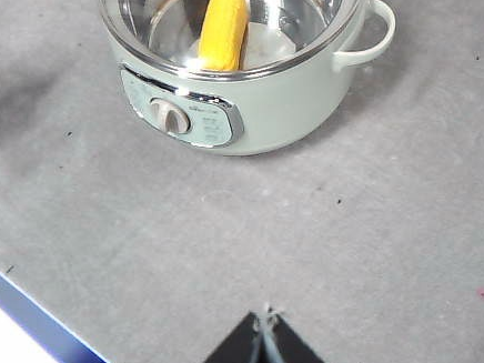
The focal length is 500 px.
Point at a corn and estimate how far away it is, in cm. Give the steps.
Location: (224, 23)
Edge pixels: (205, 20), (246, 27)
Span in the image = √((246 − 205)² + (27 − 20)²) = 42 px
Actual span ≈ 4.3 cm
Depth = focal length × actual span ÷ span in the image = 500 × 4.3 ÷ 42 = 51.2 cm
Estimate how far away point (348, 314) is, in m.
0.459
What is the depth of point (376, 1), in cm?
44.6
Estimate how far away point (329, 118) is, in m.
0.543
